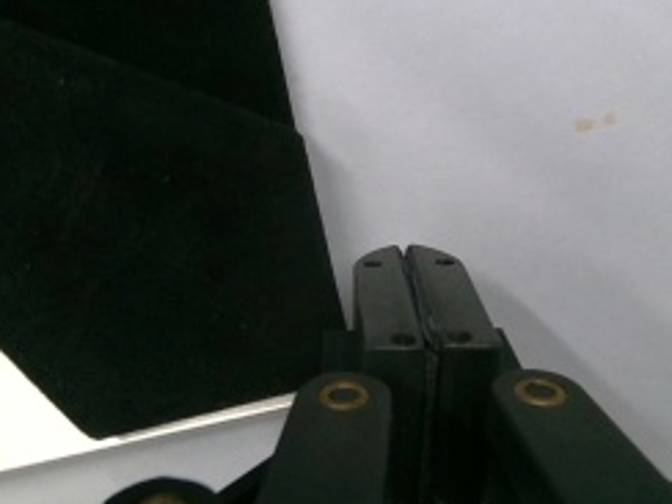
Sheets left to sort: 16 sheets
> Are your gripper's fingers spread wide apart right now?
No, the two fingers are almost touching.
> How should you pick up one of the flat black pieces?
Gently, by an edge, without bending it.
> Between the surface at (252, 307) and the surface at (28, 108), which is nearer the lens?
surface at (252, 307)
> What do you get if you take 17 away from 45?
28
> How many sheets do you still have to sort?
16 sheets
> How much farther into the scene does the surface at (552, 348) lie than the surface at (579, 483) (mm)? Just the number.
57
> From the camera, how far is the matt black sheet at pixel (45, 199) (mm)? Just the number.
106
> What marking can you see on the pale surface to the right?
There are a couple of small brownish spots on it.
